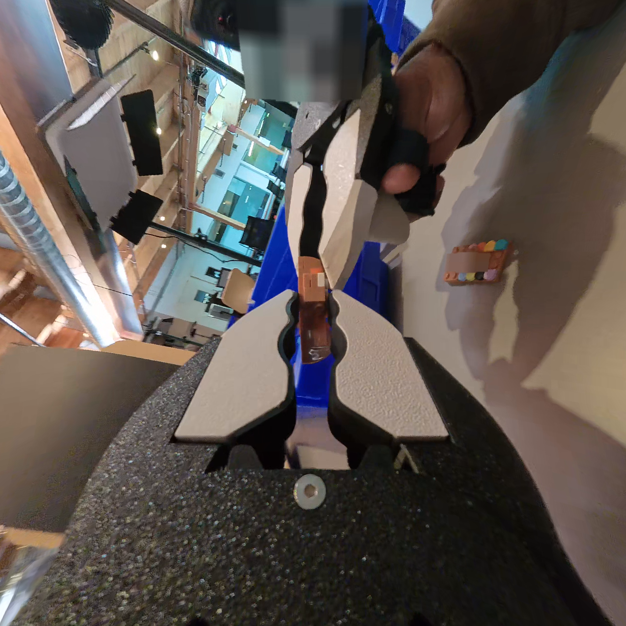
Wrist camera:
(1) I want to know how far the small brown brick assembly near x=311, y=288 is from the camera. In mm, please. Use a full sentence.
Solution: Seen from the camera, the small brown brick assembly near x=311, y=288 lies at a depth of 128 millimetres.
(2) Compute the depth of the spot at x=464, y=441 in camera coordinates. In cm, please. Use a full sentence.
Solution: From the lens, the spot at x=464, y=441 is about 6.2 centimetres away.
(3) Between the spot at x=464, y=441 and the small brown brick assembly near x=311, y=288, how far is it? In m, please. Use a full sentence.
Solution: Between the small brown brick assembly near x=311, y=288 and the spot at x=464, y=441, the distance is 0.086 metres.
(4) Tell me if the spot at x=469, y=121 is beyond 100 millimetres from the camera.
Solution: Yep
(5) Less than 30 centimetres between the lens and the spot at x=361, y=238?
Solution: Yep
